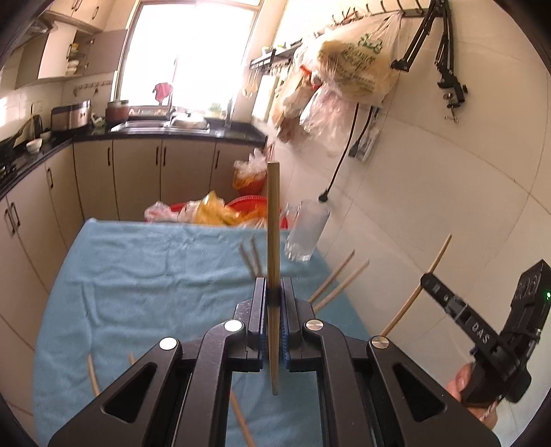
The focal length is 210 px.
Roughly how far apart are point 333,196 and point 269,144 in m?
0.79

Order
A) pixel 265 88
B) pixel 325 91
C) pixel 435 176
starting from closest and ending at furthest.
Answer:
pixel 435 176, pixel 325 91, pixel 265 88

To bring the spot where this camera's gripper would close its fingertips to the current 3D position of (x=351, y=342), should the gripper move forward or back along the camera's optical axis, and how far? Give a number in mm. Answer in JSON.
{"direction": "back", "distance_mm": 60}

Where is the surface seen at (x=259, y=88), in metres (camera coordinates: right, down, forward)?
(-0.121, -1.169, 1.475)

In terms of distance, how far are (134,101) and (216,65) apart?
81.2 cm

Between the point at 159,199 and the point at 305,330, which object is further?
the point at 159,199

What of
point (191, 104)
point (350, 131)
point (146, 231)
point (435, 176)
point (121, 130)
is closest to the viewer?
point (435, 176)

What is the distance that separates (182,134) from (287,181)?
770mm

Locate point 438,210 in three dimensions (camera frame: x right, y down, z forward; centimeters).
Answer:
(37.7, -4.3, 37.6)

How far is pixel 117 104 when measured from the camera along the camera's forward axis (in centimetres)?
109.8

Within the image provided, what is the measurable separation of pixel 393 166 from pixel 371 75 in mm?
260

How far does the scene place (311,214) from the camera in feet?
1.66

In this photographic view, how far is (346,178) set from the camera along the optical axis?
67.8cm

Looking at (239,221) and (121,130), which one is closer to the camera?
(239,221)

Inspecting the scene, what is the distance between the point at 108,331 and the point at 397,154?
2.522ft

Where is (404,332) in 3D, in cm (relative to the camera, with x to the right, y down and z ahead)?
(34.4, 27.2, 43.0)

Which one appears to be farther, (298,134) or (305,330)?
(298,134)

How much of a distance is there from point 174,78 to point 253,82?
71.5cm

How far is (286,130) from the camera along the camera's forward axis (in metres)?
1.00

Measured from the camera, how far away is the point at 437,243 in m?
0.38

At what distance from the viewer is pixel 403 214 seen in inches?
18.60

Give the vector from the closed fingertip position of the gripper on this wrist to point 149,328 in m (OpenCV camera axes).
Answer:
(-0.221, 0.144, 0.169)

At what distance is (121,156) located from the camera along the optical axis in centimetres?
109.7

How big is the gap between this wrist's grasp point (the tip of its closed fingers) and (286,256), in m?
0.45

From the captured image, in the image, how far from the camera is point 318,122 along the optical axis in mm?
637

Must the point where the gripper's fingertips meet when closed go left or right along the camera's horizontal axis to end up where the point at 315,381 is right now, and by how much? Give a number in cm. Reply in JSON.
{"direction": "right", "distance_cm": 7.5}

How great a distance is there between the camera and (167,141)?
3.855 feet
